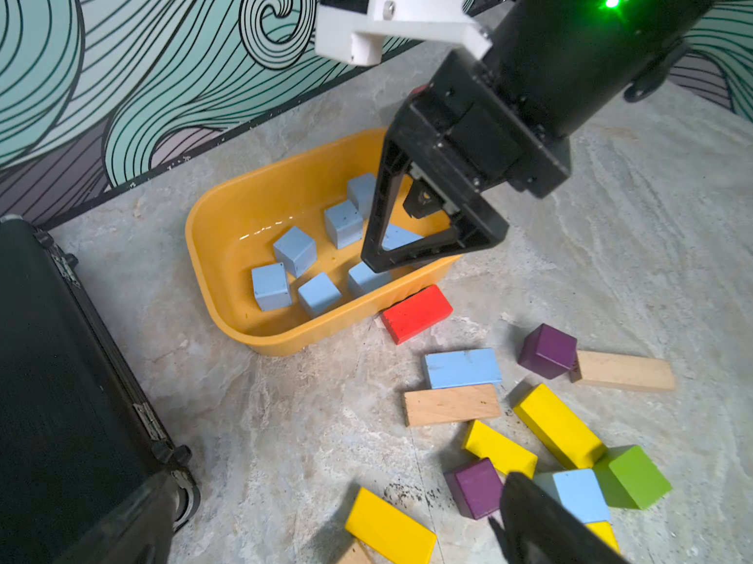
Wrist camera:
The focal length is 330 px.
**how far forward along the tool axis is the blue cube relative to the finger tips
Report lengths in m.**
Approx. 0.082 m

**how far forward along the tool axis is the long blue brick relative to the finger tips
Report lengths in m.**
Approx. 0.163 m

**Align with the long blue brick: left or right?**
Right

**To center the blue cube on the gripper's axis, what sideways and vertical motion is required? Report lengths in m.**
Right by 0.168 m / down by 0.127 m

